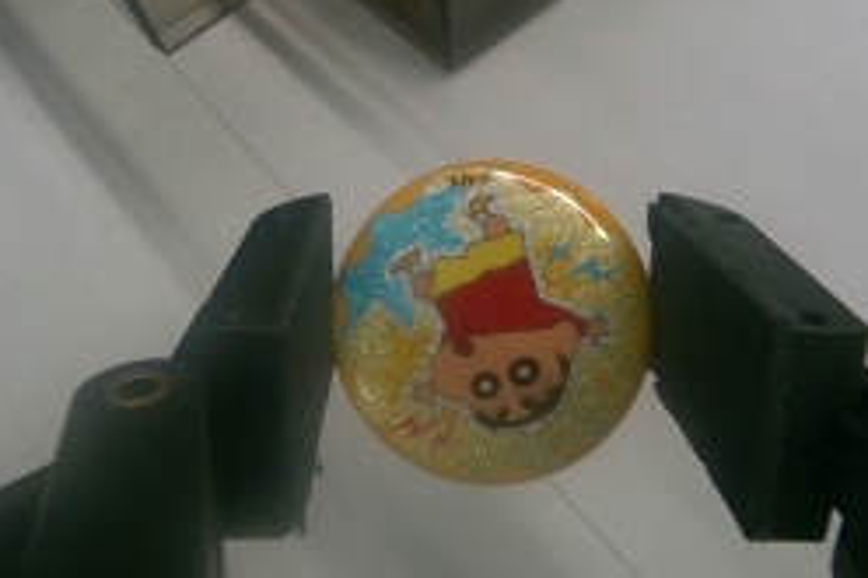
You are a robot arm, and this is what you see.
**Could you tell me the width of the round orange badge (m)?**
0.035

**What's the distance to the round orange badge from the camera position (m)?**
0.085

